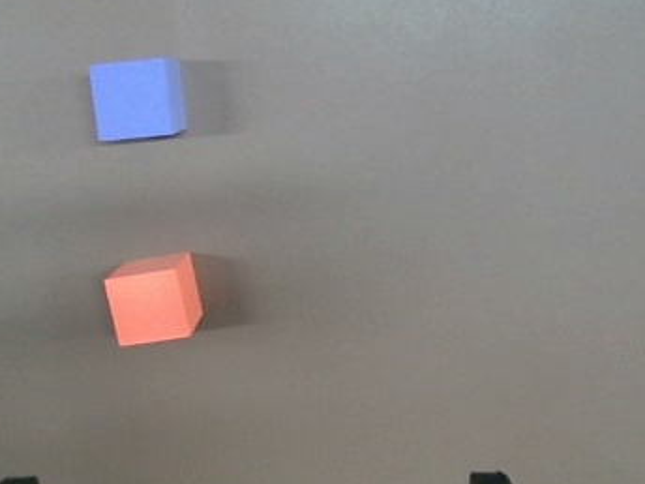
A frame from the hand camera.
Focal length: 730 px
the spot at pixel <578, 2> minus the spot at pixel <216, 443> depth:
-10.7 centimetres
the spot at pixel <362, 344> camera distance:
67.3 centimetres
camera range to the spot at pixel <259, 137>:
62.8 centimetres
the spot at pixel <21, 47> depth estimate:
61.2 centimetres
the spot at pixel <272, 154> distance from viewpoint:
63.1 centimetres
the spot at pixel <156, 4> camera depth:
60.1 centimetres
